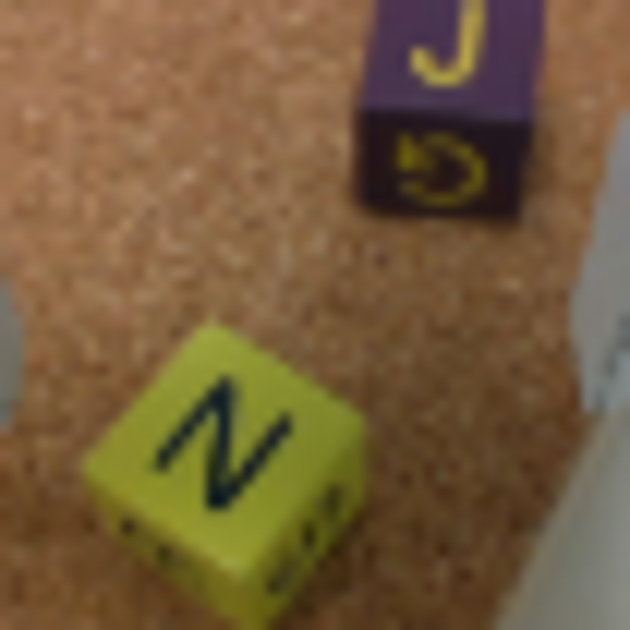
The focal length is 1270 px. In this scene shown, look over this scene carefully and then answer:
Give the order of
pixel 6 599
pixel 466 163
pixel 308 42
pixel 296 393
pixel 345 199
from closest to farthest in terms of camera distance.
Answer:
pixel 296 393 < pixel 6 599 < pixel 466 163 < pixel 345 199 < pixel 308 42

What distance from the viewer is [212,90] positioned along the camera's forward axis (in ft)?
0.967

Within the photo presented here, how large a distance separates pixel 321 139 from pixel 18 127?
69mm

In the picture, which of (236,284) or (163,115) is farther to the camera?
(163,115)

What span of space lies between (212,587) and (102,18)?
0.505ft

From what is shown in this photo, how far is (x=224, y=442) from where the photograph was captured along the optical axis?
21.0cm

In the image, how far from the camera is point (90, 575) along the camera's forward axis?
23.5 centimetres

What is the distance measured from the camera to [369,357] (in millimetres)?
256

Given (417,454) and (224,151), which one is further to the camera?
(224,151)

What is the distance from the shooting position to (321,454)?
209 millimetres

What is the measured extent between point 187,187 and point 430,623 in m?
0.110

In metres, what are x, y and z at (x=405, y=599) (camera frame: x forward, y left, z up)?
(0.230, -0.016, -0.052)

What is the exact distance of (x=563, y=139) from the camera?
28.2cm

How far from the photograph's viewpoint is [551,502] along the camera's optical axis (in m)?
0.238

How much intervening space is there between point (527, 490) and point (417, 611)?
1.25 inches

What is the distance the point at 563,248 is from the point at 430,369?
4.1cm

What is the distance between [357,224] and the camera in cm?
27.3

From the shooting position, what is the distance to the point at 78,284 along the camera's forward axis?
0.269m

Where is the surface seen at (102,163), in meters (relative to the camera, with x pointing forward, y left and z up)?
(0.286, 0.047, 0.034)

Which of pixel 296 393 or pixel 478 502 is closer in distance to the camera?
pixel 296 393

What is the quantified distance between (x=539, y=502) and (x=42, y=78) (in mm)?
152

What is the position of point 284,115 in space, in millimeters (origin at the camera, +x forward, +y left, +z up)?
(290, 7, 45)

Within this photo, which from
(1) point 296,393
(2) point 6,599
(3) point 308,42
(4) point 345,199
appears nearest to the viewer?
(1) point 296,393
